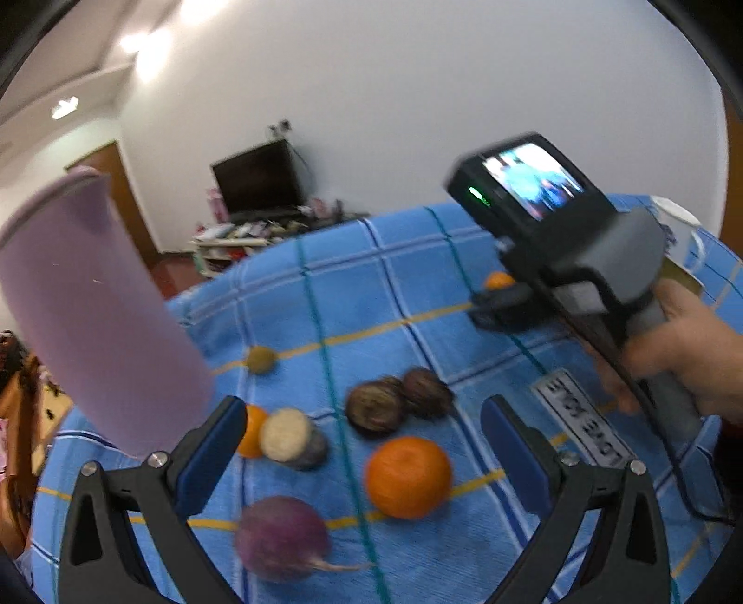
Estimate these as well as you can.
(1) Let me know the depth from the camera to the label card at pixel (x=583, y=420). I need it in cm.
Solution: 14.0 cm
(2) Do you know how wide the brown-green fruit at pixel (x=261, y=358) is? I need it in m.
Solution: 0.027 m
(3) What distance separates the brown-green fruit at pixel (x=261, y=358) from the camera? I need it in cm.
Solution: 23.5 cm
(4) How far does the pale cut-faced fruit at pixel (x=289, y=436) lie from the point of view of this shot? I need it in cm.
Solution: 15.0 cm
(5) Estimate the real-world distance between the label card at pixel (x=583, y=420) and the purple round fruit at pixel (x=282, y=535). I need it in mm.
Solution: 193 mm
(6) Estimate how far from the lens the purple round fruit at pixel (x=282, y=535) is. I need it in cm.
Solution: 9.5 cm
